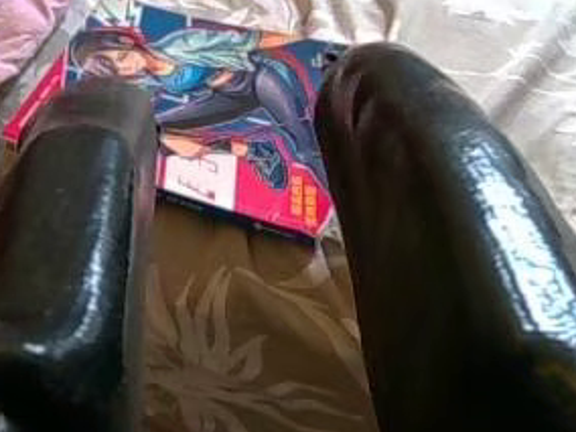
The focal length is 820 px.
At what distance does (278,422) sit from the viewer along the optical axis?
53.2 cm

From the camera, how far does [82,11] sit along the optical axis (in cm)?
57.1

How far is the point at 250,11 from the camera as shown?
598 mm

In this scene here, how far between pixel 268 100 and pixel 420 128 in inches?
17.76

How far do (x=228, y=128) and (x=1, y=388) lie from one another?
1.456ft

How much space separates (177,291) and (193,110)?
0.381ft

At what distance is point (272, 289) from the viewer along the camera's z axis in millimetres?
472

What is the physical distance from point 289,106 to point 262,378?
170mm

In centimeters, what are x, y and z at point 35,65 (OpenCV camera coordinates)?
(-16.9, -10.0, 53.3)

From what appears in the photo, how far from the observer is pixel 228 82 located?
1.750 feet

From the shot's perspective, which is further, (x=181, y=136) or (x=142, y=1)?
(x=142, y=1)

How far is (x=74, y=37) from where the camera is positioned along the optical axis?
553 mm

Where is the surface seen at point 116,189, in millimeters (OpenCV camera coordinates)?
(-17, -3, 78)

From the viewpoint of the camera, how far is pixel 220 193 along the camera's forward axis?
47.5 cm

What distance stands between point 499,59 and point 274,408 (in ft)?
0.92

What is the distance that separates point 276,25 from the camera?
23.25 inches

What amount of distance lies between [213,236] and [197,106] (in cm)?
9.3

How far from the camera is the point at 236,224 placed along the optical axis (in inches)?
18.72

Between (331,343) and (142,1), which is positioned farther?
(142,1)

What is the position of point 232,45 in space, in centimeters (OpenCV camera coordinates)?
(-3.9, -11.6, 55.5)
